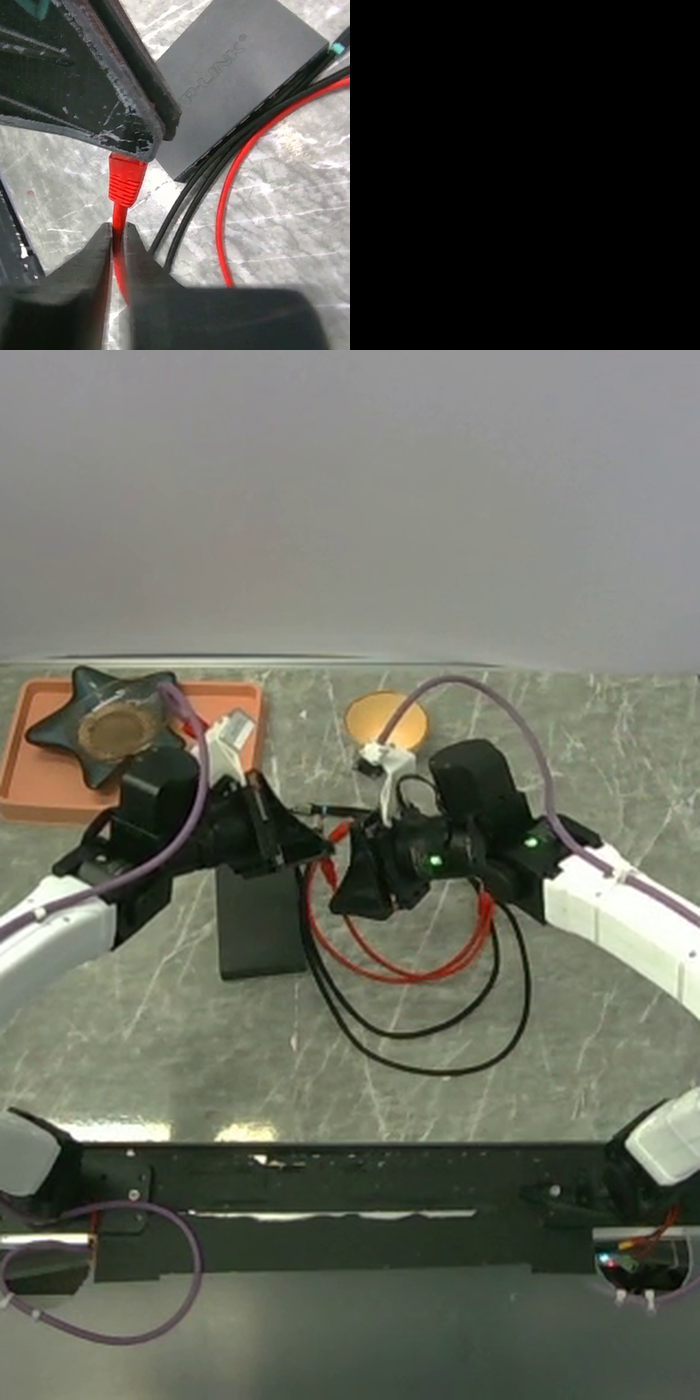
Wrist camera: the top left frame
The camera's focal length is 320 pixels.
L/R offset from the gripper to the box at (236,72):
right by 9 cm
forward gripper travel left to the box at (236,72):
16 cm
